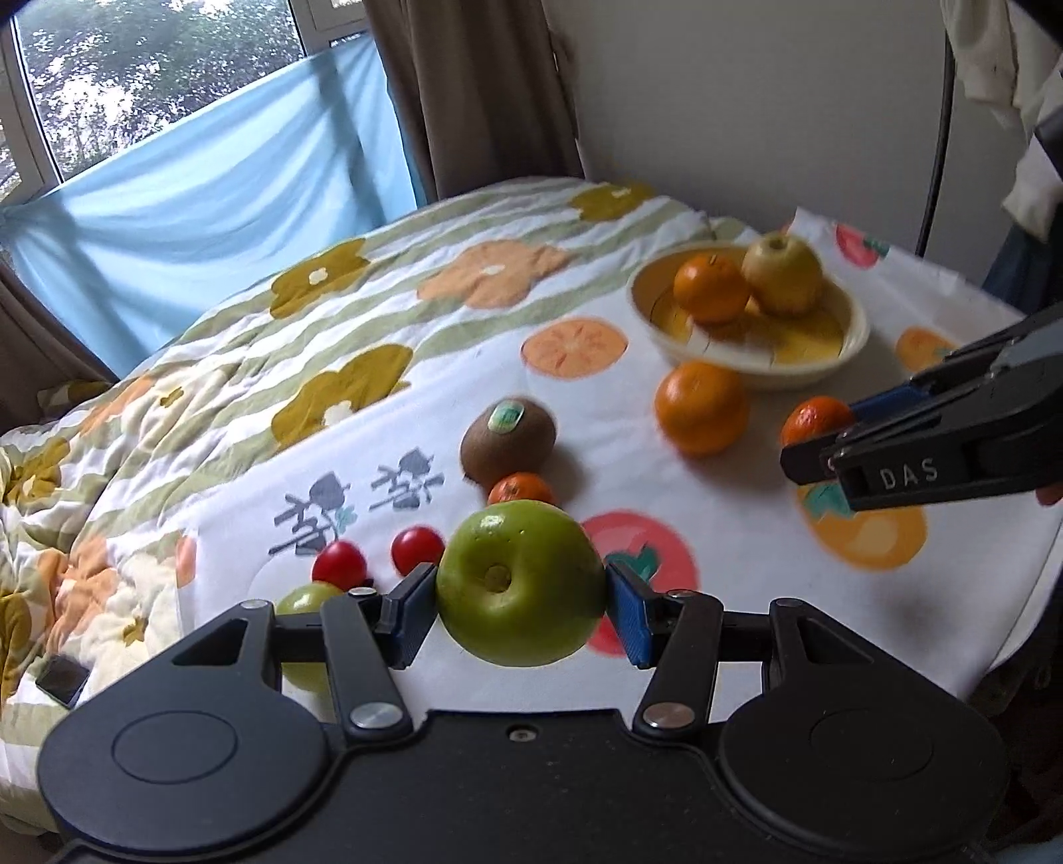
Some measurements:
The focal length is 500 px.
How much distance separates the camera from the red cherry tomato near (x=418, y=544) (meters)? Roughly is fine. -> approximately 0.26 m
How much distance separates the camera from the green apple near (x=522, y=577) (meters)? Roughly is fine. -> approximately 0.13 m
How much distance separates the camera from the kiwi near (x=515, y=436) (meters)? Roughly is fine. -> approximately 0.29 m
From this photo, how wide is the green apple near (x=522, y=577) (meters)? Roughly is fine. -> approximately 0.05 m
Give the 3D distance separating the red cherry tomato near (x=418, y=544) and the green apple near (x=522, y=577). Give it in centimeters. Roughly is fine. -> approximately 14 cm
